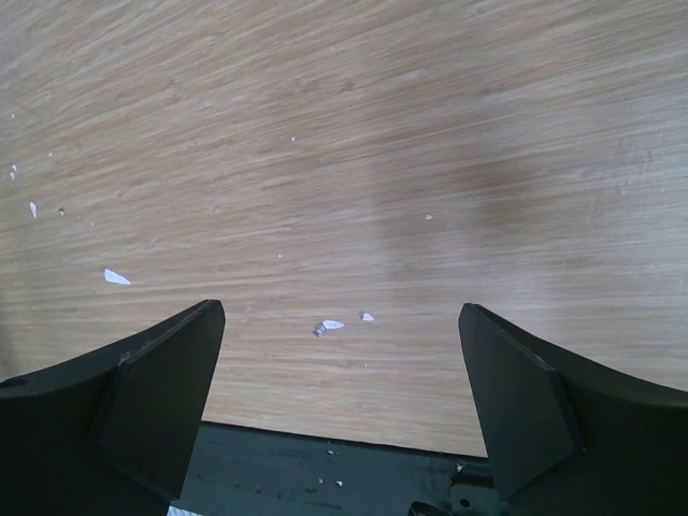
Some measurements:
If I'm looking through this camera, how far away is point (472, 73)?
22 centimetres.

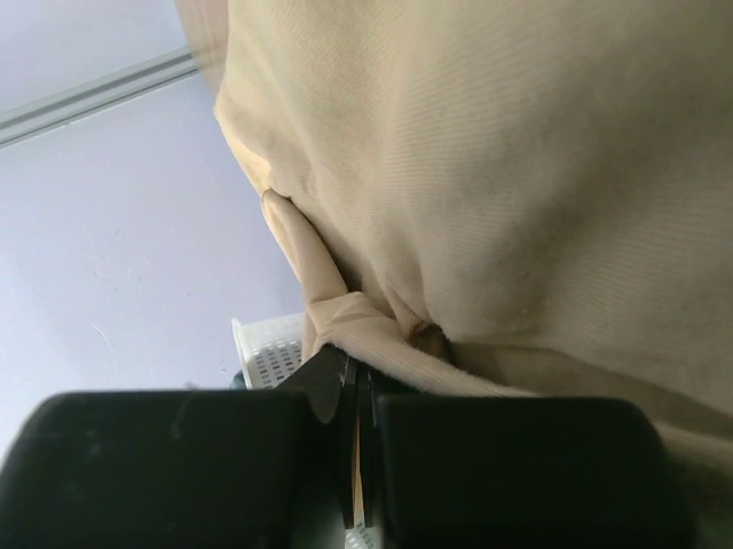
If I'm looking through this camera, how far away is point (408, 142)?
8 centimetres.

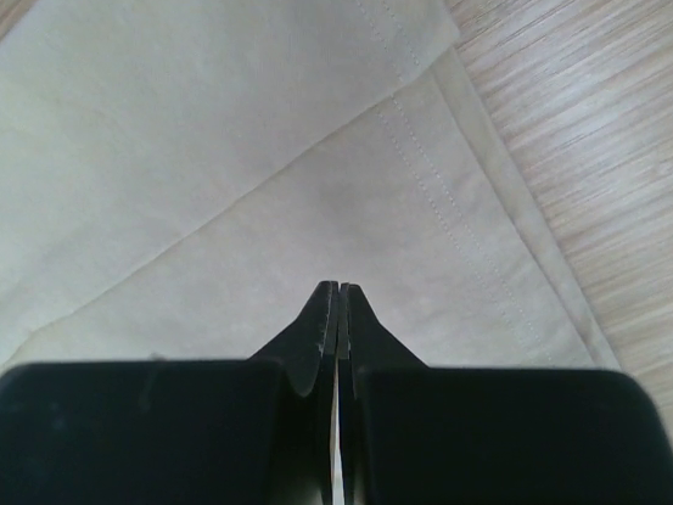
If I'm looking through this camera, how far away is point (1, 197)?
20 centimetres.

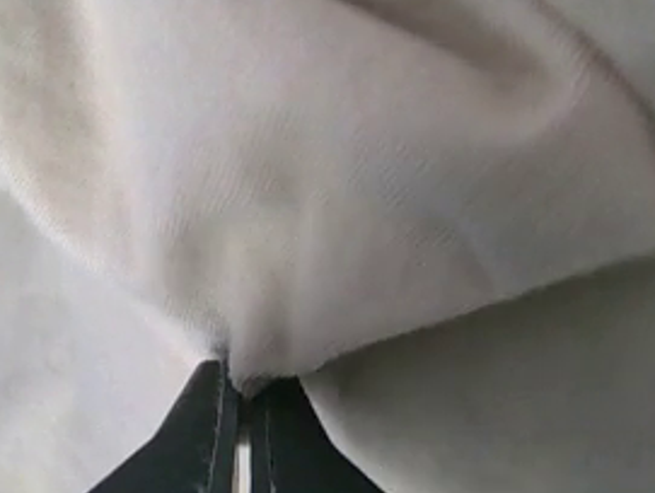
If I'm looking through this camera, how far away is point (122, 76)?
12 centimetres.

